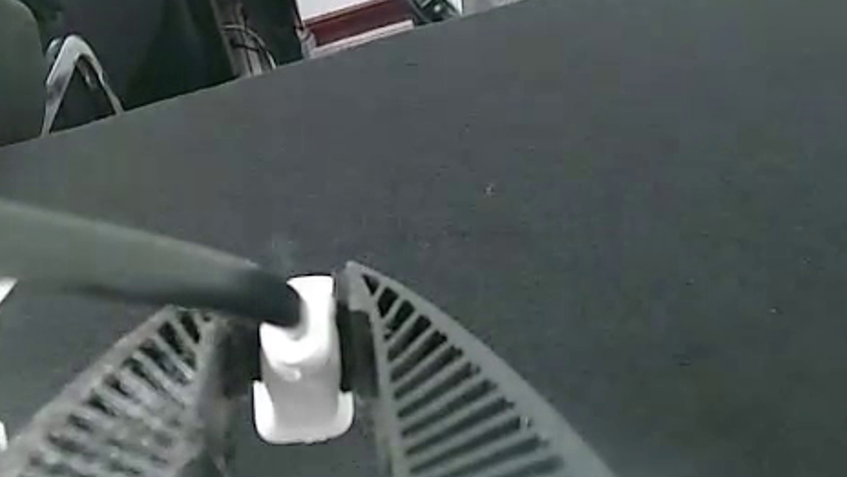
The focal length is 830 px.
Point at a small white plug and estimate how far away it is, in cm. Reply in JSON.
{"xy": [305, 373], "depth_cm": 11.7}
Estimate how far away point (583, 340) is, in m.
0.295
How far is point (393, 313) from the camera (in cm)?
11.4
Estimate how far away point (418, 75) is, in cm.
43.4
